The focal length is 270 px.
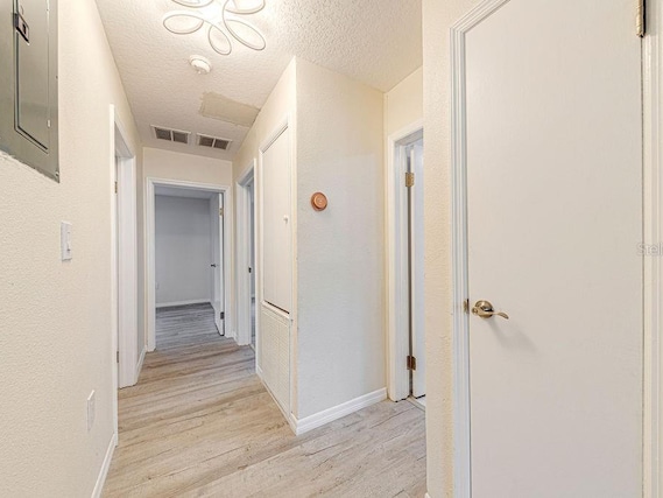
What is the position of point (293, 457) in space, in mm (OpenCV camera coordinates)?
(-215, 1169, 1527)

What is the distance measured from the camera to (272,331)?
2187mm

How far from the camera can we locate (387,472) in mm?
1423

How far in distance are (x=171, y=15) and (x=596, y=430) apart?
2.28 m

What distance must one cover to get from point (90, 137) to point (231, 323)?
2.66 meters

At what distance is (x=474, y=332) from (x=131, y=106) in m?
2.97

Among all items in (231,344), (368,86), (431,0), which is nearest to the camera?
(431,0)

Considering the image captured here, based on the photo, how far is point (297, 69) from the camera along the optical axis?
1715 mm

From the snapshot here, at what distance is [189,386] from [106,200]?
5.36ft

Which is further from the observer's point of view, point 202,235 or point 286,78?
point 202,235

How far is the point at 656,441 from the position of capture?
2.04ft

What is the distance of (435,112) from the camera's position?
115 cm

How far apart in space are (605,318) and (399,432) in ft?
4.69

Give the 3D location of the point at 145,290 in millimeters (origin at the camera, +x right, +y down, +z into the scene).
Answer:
(-2005, 450, 2942)

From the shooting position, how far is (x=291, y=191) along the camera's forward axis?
5.82 ft

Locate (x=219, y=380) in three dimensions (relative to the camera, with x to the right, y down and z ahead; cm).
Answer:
(-99, 117, 243)

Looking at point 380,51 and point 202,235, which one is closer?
point 380,51

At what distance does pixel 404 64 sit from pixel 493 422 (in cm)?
201

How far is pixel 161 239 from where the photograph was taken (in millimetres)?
5465

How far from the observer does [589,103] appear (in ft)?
2.42

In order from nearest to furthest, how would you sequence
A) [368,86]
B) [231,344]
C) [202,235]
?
[368,86] → [231,344] → [202,235]

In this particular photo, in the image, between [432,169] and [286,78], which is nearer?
[432,169]

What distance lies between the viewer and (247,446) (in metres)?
1.61
